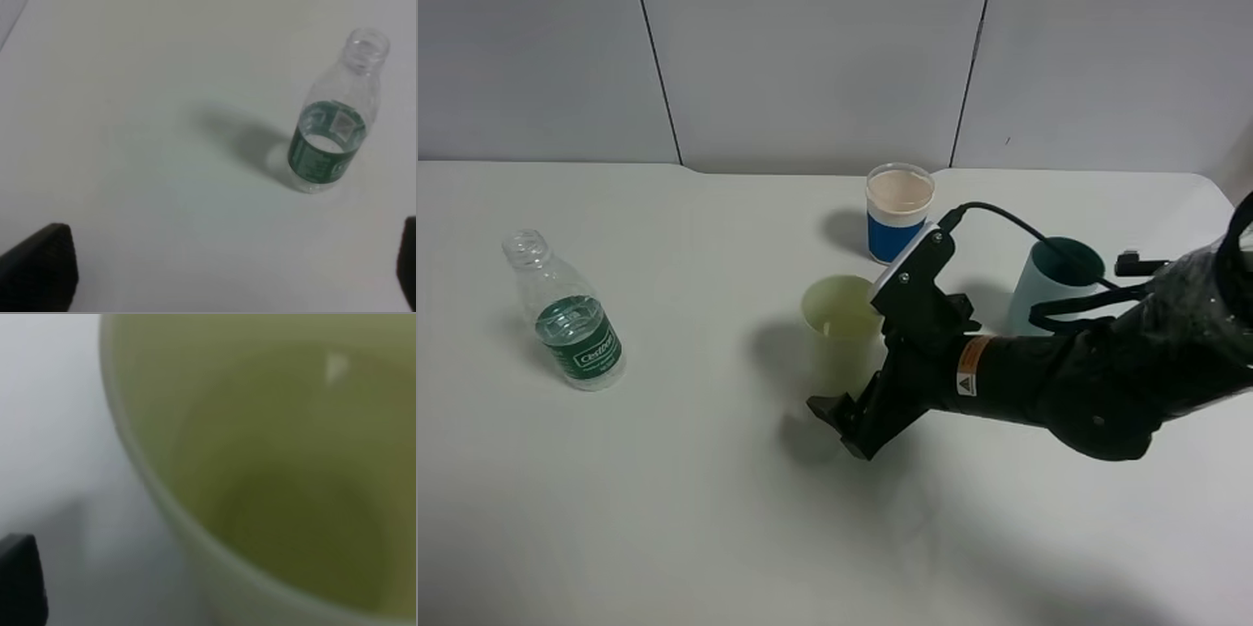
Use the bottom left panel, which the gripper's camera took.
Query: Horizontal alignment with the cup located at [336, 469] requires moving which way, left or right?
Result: Right
